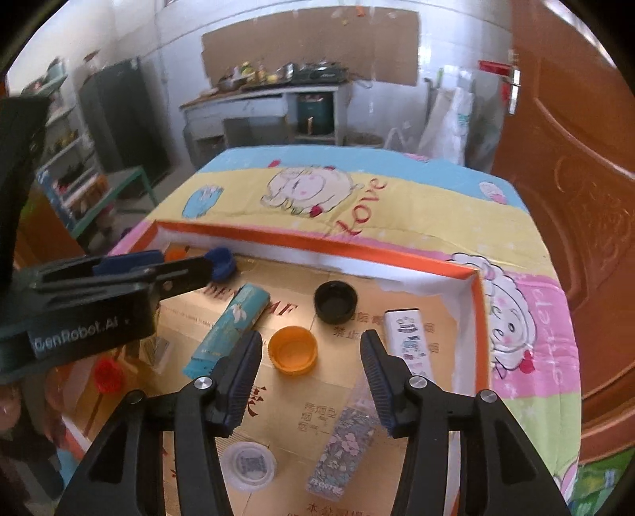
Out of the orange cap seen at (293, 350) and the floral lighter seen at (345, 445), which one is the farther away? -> The orange cap sits farther back.
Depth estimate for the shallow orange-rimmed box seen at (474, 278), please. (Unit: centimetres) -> The shallow orange-rimmed box seen at (474, 278) sits about 14.5cm away.
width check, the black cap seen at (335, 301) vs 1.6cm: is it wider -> yep
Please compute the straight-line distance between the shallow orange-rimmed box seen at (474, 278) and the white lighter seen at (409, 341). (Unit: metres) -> Close to 0.067m.
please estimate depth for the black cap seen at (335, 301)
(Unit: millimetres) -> It's roughly 167mm from the lens.
